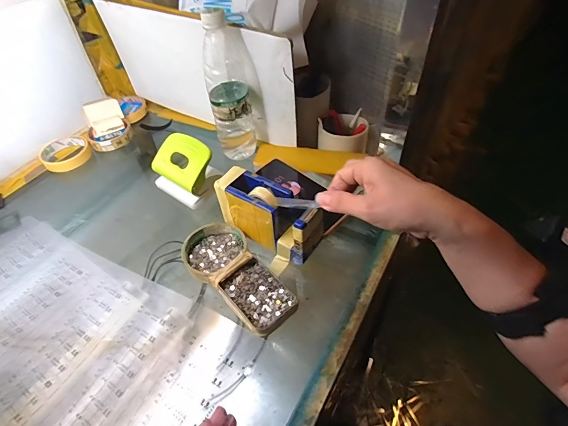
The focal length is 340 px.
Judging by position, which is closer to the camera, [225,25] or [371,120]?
[225,25]

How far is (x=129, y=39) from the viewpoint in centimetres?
64.3

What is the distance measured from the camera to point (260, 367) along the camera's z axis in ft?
1.694

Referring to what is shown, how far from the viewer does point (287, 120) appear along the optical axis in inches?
22.20

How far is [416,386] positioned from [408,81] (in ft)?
3.264

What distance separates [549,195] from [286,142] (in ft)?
5.603

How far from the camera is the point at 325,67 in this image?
61.2 cm

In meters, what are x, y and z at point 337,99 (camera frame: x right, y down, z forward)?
(0.098, -0.207, 0.631)

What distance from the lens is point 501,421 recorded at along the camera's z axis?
102.0 centimetres

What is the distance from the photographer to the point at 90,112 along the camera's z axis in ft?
2.141

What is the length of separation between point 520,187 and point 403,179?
6.261 feet

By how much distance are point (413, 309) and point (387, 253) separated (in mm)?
792

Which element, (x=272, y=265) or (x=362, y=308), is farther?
(x=272, y=265)

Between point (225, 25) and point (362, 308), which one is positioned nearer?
point (362, 308)

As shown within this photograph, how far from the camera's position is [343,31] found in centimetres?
55.4

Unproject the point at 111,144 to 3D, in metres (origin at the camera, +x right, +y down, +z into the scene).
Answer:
(-0.330, -0.130, 0.640)

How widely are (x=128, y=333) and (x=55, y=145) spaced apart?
47.9 centimetres

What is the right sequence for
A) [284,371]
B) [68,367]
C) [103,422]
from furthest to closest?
[284,371], [68,367], [103,422]

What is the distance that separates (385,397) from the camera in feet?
3.524

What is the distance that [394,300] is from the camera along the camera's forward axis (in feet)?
3.794

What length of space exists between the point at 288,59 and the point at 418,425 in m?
1.071

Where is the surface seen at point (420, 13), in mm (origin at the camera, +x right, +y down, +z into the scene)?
(153, -226, 393)

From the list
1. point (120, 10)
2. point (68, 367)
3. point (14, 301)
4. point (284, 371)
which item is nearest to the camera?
point (68, 367)
